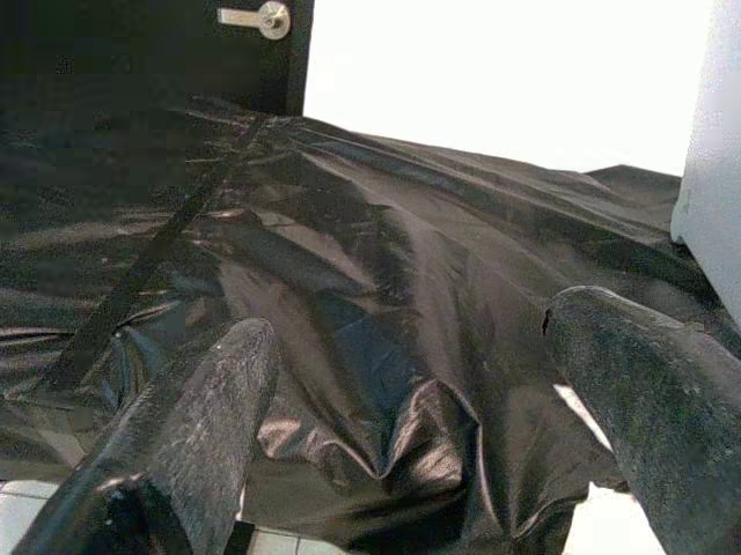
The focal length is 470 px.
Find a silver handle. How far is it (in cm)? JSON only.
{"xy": [261, 17], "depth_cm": 78.4}
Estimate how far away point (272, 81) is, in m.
0.818
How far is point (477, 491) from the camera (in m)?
0.190
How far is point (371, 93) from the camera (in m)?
0.804
